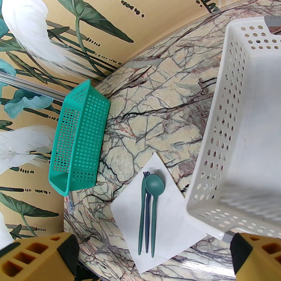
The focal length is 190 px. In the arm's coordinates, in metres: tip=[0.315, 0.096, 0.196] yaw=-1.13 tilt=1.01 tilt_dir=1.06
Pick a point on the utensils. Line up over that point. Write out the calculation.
Utensils: at (147, 219)
Where the gripper would land: (250, 204)
Gap right in the image: about -0.206 m
Gap up in the image: about -0.029 m
Image right, in the arm's axes = (cos(yaw), sin(yaw)) = (cos(-1.13), sin(-1.13)) = (0.427, -0.904)
Image up, in the arm's axes = (-sin(yaw), cos(yaw)) = (0.904, 0.427)
Move = gap right * image right + gap up * image up = -0.206 * (0.427, -0.904) + (-0.029) * (0.904, 0.427) = (-0.114, 0.174) m
New position = tip + move = (0.315, 0.096) + (-0.114, 0.174) = (0.201, 0.270) m
Length of the move = sqrt((-0.114)^2 + 0.174^2) = 0.208 m
Lined up to begin with (within 0.02 m)? 0.208 >= 0.02, so no
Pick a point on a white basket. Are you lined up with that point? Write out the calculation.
White basket: at (214, 137)
Where the gripper would land: (250, 204)
Gap right in the image: about -0.022 m
Gap up in the image: about 0.089 m
Image right, in the arm's axes = (cos(yaw), sin(yaw)) = (cos(-1.13), sin(-1.13)) = (0.427, -0.904)
Image up, in the arm's axes = (-sin(yaw), cos(yaw)) = (0.904, 0.427)
Move = gap right * image right + gap up * image up = -0.022 * (0.427, -0.904) + 0.089 * (0.904, 0.427) = (0.071, 0.058) m
New position = tip + move = (0.315, 0.096) + (0.071, 0.058) = (0.386, 0.154) m
Length of the move = sqrt(0.071^2 + 0.058^2) = 0.092 m
Lined up (within 0.02 m)? 0.092 >= 0.02, so no
